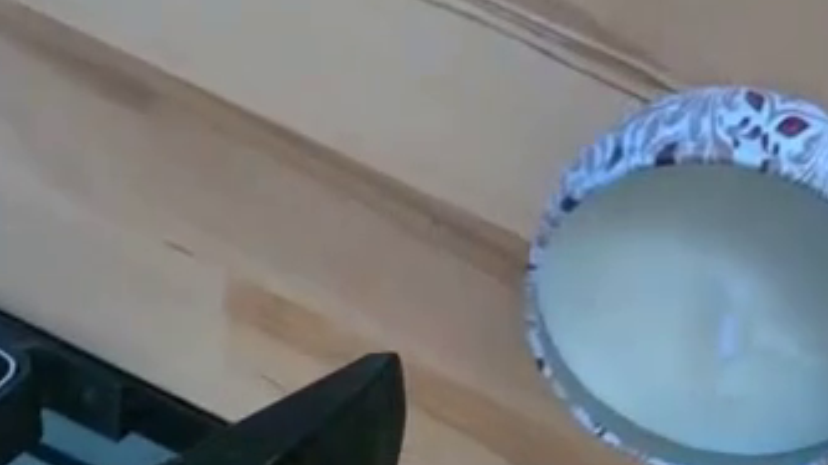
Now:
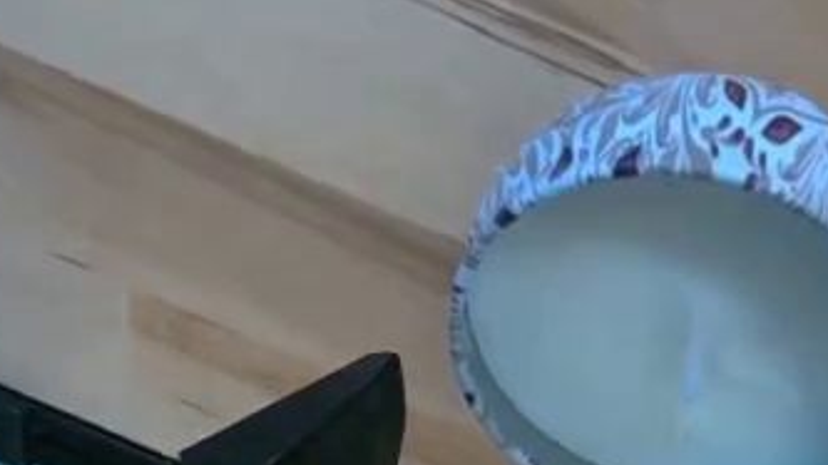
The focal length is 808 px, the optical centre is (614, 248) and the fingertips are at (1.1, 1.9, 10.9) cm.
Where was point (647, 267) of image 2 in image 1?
[686, 249]
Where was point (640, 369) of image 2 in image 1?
[680, 339]
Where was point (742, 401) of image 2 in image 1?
[768, 368]
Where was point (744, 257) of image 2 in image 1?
[764, 235]
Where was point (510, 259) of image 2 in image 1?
[573, 238]
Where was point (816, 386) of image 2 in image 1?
out of view
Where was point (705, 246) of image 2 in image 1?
[731, 227]
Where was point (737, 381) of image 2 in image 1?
[763, 349]
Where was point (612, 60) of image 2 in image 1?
[655, 81]
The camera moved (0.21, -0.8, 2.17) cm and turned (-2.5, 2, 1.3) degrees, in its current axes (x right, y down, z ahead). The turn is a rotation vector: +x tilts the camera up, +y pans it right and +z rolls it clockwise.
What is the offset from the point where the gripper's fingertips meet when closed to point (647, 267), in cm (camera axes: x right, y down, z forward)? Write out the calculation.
Same point in image 1: (686, 249)
Lens distortion: small
Without the rotation = (686, 249) rotated by (2.5, -2, -1.3) degrees = (657, 212)
Parallax in y = 212 - 267 = -55 px
Pixels from centre = 212 - 248 = -36 px
Depth = (focal length * move down - pixels from centre * move ahead) / parallax = (808 * (-0.8) - (-36) * 2.17) / (-55) = (-646.4 - (-78.12)) / (-55) = -568.28 / (-55) = 10.3 cm
Right of the camera = (x - centre x) * depth / focal length = (647 - 614) * 10.3 / 808 = 0.4 cm
Down from the camera = (y - centre y) * depth / focal length = (267 - 248) * 10.3 / 808 = 0.2 cm
From the fingertips = (right, down, depth) - fingertips = (0.4, 0.2, 10.3) - (1.1, 1.9, 10.9) = (-0.7, -1.7, -0.6) cm
If I closed now, would that point be between the fingertips? maybe
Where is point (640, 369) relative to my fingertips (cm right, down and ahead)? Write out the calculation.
Same point in image 1: (680, 339)
Lens distortion: small
Without the rotation = (680, 339) rotated by (2.5, -2, -1.3) degrees = (653, 302)
Parallax in y = 302 - 369 = -67 px
Pixels from centre = 302 - 248 = 54 px
Depth = (focal length * move down - pixels from centre * move ahead) / parallax = (808 * (-0.8) - 54 * 2.17) / (-67) = (-646.4 - 117.18) / (-67) = -763.58 / (-67) = 11.4 cm
Right of the camera = (x - centre x) * depth / focal length = (640 - 614) * 11.4 / 808 = 0.4 cm
Down from the camera = (y - centre y) * depth / focal length = (369 - 248) * 11.4 / 808 = 1.7 cm
From the fingertips = (right, down, depth) - fingertips = (0.4, 1.7, 11.4) - (1.1, 1.9, 10.9) = (-0.7, -0.2, 0.5) cm
If I closed now, would that point be between the fingertips? maybe
